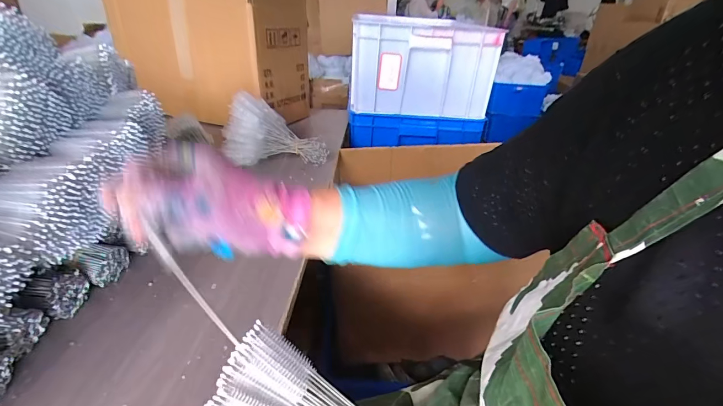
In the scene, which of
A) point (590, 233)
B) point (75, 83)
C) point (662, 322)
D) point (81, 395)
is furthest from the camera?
point (75, 83)

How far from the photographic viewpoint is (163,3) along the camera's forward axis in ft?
3.19

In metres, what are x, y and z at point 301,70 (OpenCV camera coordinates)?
(-0.175, -0.390, 1.052)

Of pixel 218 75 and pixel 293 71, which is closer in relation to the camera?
pixel 293 71

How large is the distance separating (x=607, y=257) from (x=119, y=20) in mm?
1323

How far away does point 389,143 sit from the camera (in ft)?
3.42

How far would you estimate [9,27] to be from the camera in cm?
37.6

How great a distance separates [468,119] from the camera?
100.2 centimetres

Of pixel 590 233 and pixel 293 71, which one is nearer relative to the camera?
pixel 590 233

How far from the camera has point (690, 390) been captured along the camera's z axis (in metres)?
0.15

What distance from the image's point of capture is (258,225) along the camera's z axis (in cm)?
26.1

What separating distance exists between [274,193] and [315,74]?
2.70m

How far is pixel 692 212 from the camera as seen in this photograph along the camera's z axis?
0.16 metres

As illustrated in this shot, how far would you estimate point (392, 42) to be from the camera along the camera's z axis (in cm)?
88.7

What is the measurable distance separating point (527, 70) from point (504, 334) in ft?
8.32

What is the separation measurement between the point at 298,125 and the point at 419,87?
0.36 meters

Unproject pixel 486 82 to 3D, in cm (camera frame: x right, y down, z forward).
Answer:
(33.3, -32.1, 94.8)

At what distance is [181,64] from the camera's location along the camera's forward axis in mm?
1110

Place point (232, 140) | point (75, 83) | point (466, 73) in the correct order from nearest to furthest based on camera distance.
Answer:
1. point (75, 83)
2. point (232, 140)
3. point (466, 73)

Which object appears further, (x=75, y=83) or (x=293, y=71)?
(x=293, y=71)

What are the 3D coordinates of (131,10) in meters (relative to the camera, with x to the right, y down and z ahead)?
(-0.648, -0.542, 1.013)

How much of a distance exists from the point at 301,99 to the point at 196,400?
35.78 inches

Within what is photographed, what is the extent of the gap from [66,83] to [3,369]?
307 millimetres
